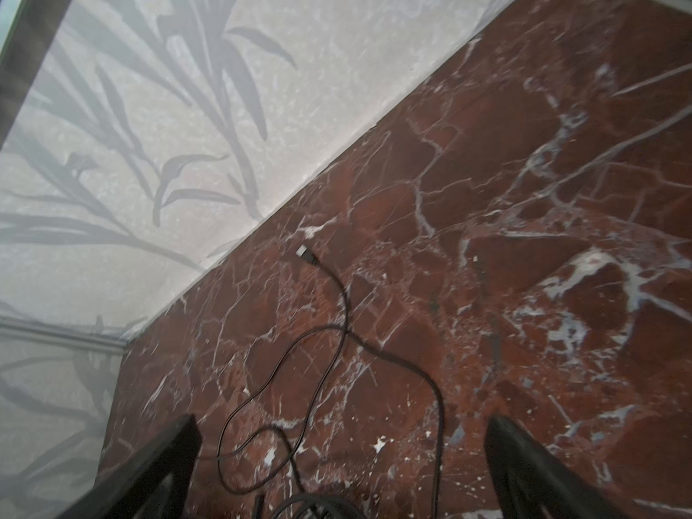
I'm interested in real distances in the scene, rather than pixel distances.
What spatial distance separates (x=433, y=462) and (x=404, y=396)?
54 millimetres

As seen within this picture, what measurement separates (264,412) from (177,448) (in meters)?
0.346

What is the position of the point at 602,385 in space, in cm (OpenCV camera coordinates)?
(18.0, 8.3, 21.1)

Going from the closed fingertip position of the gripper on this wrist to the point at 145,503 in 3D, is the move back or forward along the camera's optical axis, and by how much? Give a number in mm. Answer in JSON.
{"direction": "back", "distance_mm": 26}

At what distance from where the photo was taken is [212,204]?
0.562 metres

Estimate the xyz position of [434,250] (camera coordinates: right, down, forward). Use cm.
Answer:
(9.7, -0.9, 32.7)

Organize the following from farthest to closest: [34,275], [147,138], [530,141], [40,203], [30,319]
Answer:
[30,319] > [34,275] > [40,203] > [147,138] > [530,141]

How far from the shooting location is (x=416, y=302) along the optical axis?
1.040 feet

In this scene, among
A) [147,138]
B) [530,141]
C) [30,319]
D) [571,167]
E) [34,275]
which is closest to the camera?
[571,167]

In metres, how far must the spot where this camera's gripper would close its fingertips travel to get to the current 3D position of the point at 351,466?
0.247

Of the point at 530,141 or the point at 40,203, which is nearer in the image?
the point at 530,141

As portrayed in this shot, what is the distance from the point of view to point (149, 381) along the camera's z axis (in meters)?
0.617

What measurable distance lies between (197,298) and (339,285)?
392mm

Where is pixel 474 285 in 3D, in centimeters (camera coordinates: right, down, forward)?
(12.4, 2.4, 28.8)

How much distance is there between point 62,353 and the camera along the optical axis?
72.1 centimetres

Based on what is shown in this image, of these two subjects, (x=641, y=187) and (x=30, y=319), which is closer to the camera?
(x=641, y=187)

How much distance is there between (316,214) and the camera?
1.563ft

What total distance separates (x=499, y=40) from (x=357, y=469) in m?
0.501

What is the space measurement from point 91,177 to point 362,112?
0.460m

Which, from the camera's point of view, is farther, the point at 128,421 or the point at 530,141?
the point at 128,421

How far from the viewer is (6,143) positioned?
0.406m

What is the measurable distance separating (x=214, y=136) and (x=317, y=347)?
1.168 feet

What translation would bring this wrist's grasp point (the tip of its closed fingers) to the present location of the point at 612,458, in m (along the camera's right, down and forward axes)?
(0.178, 0.071, 0.102)

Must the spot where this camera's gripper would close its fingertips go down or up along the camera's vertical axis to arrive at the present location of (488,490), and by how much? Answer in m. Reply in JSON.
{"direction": "down", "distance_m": 0.114}

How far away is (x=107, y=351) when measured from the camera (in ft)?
2.588

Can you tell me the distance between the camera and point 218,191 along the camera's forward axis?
54.4 centimetres

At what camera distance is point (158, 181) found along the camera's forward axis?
503 mm
